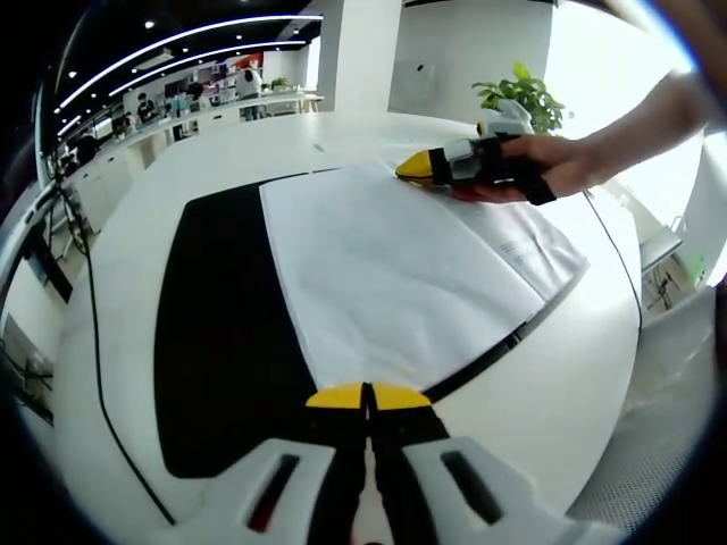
Of the surface at x=169, y=352 and the surface at x=304, y=173, the one farther from the camera is the surface at x=304, y=173.
In camera coordinates, the surface at x=172, y=232 has a depth of twenty-one centimetres.
The surface at x=408, y=109 is at a depth of two hundred eighty-two centimetres.
The vector from the surface at x=169, y=352 to the surface at x=304, y=173 has a length of twenty-nine centimetres.
Comparing the surface at x=195, y=145 with the surface at x=439, y=134, the object at greater depth is the surface at x=439, y=134.
The surface at x=281, y=147 has a depth from the camera of forty-two centimetres.
